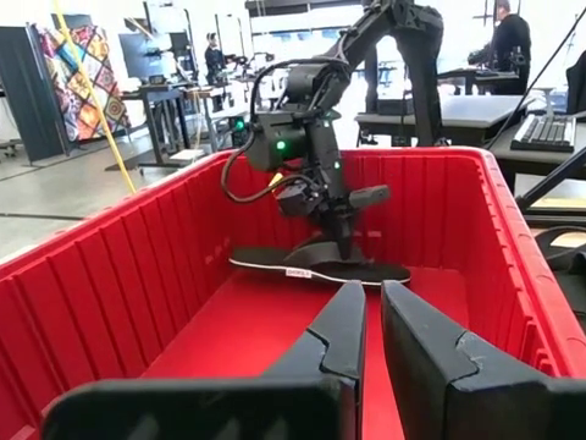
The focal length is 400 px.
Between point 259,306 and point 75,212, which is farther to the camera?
point 75,212

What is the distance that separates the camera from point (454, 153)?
1.807ft

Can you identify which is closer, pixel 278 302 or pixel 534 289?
pixel 534 289

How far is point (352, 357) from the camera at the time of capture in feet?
0.21

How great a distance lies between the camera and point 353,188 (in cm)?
62.5

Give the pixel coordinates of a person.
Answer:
(506, 29)

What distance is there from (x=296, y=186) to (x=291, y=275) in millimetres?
140

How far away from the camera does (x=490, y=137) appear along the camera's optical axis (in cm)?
107.5

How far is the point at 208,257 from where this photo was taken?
610mm

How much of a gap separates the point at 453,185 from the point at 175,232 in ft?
1.30

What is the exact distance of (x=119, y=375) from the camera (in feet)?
1.49

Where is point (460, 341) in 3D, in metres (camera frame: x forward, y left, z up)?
(0.066, -0.029, -0.021)

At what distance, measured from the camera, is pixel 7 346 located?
1.157 ft

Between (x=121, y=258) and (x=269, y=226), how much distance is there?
0.28m

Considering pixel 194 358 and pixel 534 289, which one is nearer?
pixel 534 289

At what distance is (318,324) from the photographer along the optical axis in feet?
0.25

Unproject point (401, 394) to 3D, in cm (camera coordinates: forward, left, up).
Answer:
(8.0, -2.2, -3.6)

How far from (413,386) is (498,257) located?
0.27 m
